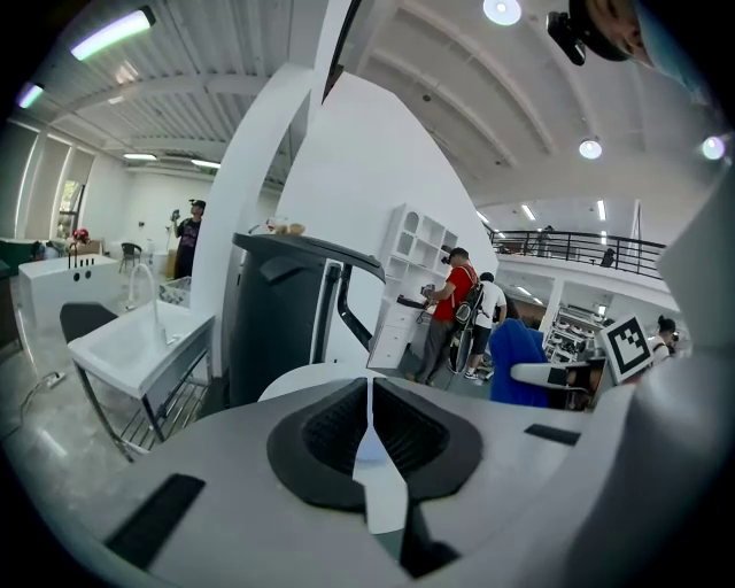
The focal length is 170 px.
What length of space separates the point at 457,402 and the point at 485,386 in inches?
117.47

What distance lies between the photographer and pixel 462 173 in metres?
4.376

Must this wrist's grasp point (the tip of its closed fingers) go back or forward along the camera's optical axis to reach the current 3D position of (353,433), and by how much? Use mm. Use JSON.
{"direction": "back", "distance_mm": 29}

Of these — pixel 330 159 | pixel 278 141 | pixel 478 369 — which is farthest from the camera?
pixel 478 369

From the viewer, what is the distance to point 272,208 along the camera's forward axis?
346.5 cm

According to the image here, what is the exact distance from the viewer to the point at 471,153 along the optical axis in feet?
12.902

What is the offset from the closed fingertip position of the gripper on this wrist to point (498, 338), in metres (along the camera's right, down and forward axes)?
(0.175, 0.009, 0.095)

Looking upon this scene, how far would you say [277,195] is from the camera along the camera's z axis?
3462 millimetres

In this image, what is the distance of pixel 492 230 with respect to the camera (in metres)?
5.313

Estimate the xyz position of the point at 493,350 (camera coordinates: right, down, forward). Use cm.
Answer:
(17.7, 8.1, 20.8)

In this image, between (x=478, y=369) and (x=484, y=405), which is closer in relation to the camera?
(x=484, y=405)

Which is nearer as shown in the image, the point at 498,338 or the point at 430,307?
the point at 498,338

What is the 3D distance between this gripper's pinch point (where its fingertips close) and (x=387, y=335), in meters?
1.740

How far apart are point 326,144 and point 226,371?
99.22 inches

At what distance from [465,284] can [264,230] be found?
5.238 ft

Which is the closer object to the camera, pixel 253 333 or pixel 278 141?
pixel 253 333

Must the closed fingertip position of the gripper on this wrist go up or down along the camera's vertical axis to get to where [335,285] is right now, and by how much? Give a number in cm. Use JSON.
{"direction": "up", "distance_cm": 8.8}

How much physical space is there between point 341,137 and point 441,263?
2.133 m

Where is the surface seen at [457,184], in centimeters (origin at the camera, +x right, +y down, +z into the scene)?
(145.8, -179.1, 237.0)

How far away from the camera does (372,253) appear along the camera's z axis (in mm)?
2185

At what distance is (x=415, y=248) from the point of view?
7.548ft

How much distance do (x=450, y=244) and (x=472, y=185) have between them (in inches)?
159.82

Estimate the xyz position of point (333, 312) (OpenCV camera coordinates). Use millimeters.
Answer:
(-141, 78, 698)

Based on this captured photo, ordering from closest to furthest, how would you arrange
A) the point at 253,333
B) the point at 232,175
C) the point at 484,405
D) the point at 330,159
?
the point at 484,405 < the point at 253,333 < the point at 232,175 < the point at 330,159

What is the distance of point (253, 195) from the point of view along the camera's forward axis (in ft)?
2.963

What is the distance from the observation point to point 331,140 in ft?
5.473

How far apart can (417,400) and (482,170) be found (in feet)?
22.030
